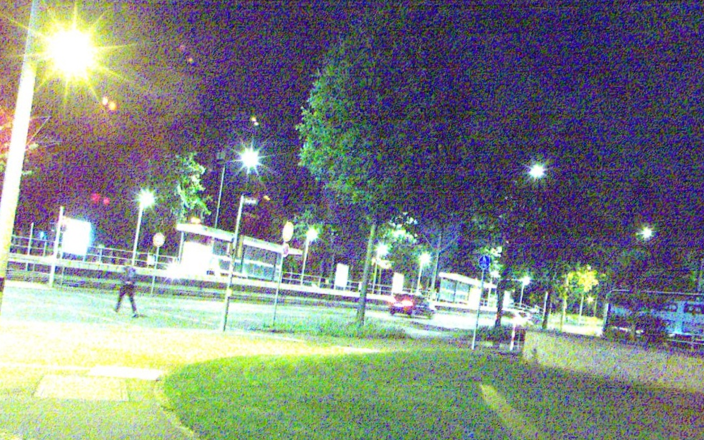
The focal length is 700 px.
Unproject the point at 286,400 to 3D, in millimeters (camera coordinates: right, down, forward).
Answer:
(-689, 1796, 7075)

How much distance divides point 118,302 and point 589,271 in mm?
30794

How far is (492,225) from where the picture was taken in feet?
121

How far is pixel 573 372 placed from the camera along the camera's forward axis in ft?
24.5

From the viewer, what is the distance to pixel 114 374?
29.5 ft

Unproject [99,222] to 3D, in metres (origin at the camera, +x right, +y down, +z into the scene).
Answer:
(-23.66, 0.29, 65.47)

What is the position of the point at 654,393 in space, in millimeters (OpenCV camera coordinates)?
(2968, 1644, 6716)

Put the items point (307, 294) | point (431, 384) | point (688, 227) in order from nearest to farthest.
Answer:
point (431, 384) < point (307, 294) < point (688, 227)

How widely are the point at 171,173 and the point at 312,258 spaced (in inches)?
869

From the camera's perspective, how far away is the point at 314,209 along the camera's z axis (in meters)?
72.5

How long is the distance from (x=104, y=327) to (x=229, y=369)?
7.78m

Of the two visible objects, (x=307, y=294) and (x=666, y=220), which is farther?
(x=666, y=220)

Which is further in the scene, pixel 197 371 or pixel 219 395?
pixel 197 371

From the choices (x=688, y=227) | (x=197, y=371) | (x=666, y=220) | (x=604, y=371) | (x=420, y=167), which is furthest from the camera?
(x=688, y=227)

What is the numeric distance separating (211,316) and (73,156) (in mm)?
51349

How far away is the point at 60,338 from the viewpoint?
12636 millimetres

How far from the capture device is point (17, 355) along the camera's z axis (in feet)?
32.1

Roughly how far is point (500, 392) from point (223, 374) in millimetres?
3944

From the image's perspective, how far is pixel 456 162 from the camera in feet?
80.0

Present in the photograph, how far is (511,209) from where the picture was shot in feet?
114

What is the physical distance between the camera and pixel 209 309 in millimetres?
29033

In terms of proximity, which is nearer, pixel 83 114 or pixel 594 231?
pixel 594 231

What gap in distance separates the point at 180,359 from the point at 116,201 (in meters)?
46.0
